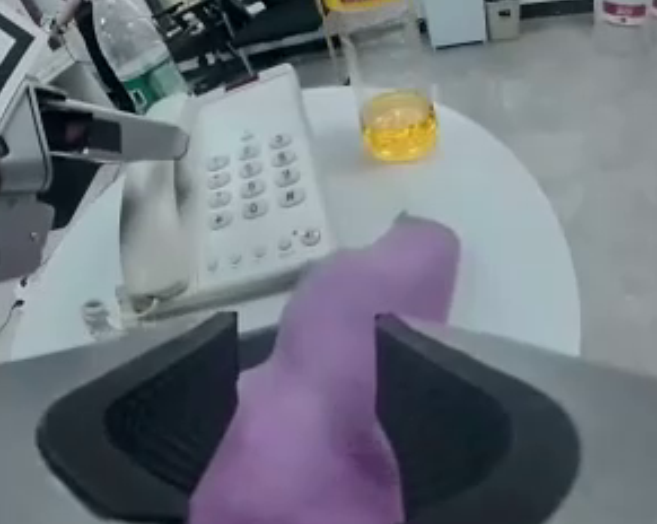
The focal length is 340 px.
Query: The point at (5, 306) and the telephone at pixel (247, 181): which is further from the camera?
Result: The point at (5, 306) is more distant.
Query: Does the point at (48, 274) appear deeper in the image than the point at (206, 134)?
Result: Yes
Query: Give a pixel on the cloth, and its distance along the optical axis in cm.
Result: (323, 405), 17.4 cm
